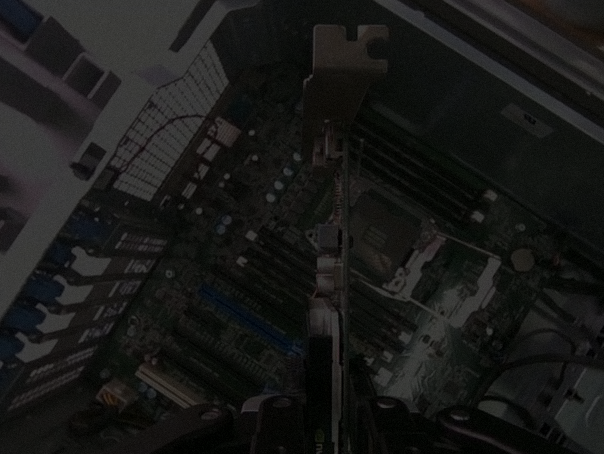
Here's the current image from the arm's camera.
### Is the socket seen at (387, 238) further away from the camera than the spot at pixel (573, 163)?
Yes

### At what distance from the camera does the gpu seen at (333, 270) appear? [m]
0.148 meters

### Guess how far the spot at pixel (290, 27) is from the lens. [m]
0.295 meters

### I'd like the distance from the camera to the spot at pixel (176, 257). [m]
0.359 meters

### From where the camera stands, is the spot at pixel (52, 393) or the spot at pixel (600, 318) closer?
The spot at pixel (52, 393)

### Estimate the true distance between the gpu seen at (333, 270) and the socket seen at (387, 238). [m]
0.214 meters

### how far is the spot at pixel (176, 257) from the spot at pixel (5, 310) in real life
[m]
0.158 meters

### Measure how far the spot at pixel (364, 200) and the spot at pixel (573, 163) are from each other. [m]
0.154 meters

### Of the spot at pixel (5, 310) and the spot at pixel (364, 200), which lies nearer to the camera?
The spot at pixel (5, 310)

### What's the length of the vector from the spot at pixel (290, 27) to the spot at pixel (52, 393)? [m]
0.318 meters

